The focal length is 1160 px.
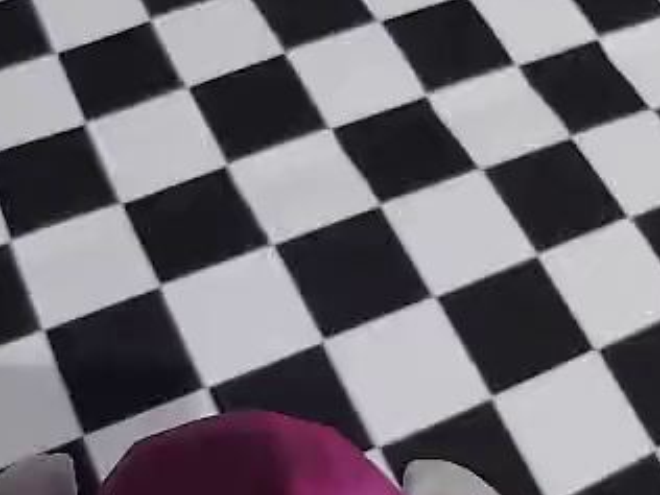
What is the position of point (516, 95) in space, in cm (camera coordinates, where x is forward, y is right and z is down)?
(21.9, 3.6, -3.0)

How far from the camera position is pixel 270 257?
195mm

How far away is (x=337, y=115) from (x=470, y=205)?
3.1cm

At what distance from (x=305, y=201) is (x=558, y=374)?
0.054 meters

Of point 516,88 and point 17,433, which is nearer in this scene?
point 17,433

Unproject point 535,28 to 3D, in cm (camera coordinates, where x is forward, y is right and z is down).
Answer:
(23.0, 4.3, -4.6)

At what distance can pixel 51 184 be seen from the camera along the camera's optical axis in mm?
202

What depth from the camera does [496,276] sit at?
0.194 metres

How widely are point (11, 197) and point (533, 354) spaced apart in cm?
9.6

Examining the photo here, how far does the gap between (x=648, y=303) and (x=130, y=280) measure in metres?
0.089

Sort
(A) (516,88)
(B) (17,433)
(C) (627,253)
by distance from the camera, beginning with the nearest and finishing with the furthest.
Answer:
(B) (17,433)
(C) (627,253)
(A) (516,88)

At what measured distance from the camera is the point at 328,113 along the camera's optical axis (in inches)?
8.43

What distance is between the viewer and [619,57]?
0.745ft

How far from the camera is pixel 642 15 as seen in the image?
0.770ft

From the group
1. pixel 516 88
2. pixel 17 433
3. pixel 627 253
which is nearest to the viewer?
pixel 17 433

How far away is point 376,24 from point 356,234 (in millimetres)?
53

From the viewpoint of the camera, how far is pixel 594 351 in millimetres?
187

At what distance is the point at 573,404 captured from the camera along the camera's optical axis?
0.181 metres

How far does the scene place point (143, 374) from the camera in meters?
0.181

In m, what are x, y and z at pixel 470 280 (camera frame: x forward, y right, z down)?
(0.194, 0.024, 0.006)

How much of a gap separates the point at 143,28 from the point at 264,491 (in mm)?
148

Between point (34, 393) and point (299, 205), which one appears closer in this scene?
point (34, 393)

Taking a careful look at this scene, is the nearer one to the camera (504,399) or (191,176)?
(504,399)
